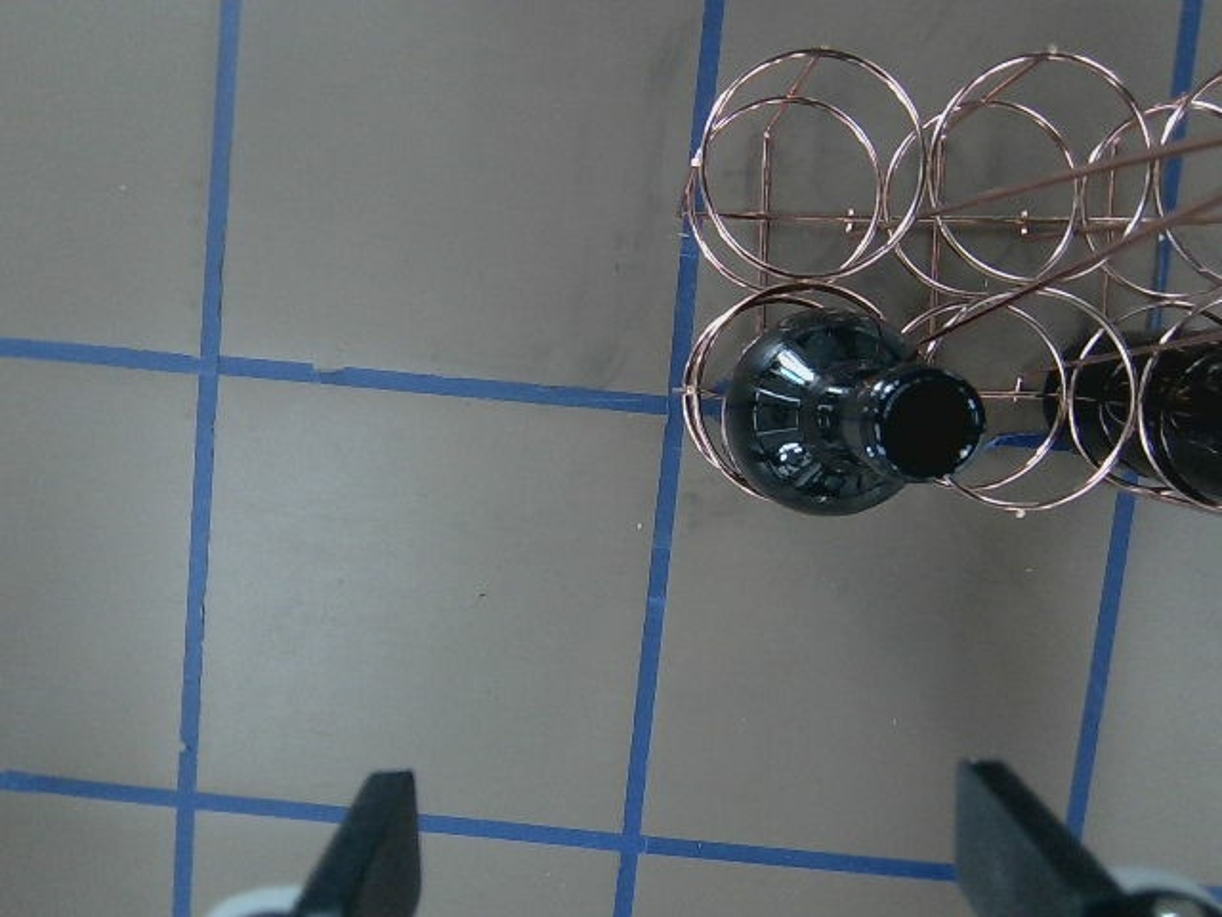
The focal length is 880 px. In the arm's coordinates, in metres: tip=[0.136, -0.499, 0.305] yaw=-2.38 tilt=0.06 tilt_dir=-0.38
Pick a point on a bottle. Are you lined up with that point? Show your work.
Bottle: at (837, 419)
Spot straight below the gripper: (654, 546)
Gap right in the picture ≈ 0.050 m
Gap up in the picture ≈ 0.066 m
Picture right, in the arm's axes = (cos(yaw), sin(yaw)) = (cos(-2.38), sin(-2.38)) = (-0.724, -0.690)
Picture up, in the arm's axes = (-sin(yaw), cos(yaw)) = (0.690, -0.724)
Move = gap right × picture right + gap up × picture up = 0.050 × (-0.724, -0.690) + 0.066 × (0.690, -0.724) = (0.009, -0.082) m
New position = tip + move = (0.136, -0.499) + (0.009, -0.082) = (0.145, -0.581) m
Distance to move = √(0.009² + (-0.082)²) = 0.082 m
Lined up (within 0.02 m)? 0.082 ≥ 0.02, so no
